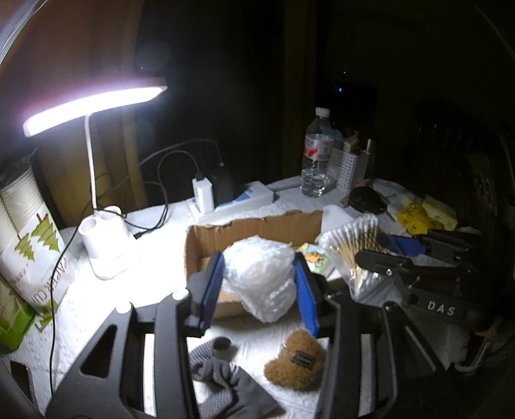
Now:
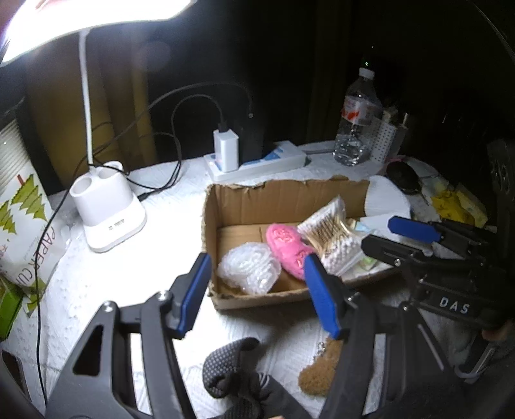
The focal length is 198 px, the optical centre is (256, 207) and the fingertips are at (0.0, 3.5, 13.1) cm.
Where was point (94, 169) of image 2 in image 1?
[97, 212]
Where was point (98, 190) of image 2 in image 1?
[102, 229]
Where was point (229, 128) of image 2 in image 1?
[205, 177]
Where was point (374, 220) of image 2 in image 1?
[325, 241]
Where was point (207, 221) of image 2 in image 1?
[188, 253]
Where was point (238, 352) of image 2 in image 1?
[212, 348]
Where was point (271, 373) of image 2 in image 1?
[243, 367]
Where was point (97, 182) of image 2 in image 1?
[100, 223]
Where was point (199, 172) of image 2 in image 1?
[183, 214]
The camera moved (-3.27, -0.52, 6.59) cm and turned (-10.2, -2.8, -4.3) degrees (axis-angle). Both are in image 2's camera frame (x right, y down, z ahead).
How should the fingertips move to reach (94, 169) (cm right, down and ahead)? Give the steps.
Match in image 1: (97, 212)
Lens distortion: too large to triangulate
Estimated depth ≈ 20.7 cm
Right of the camera ≈ -22.9 cm
Down from the camera ≈ -5.4 cm
Offset = (right, down, depth) − fingertips = (-22.9, -5.4, 20.7) − (0.0, 3.5, 13.1) = (-22.9, -8.9, 7.6) cm
Would closing now pinch that exact spot? no
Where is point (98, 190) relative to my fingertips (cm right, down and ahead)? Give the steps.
Match in image 1: (102, 229)
Lens distortion: too large to triangulate
Estimated depth ≈ 20.2 cm
Right of the camera ≈ -21.1 cm
Down from the camera ≈ -2.4 cm
Offset = (right, down, depth) − fingertips = (-21.1, -2.4, 20.2) − (0.0, 3.5, 13.1) = (-21.1, -5.9, 7.1) cm
Would closing now pinch that exact spot? no
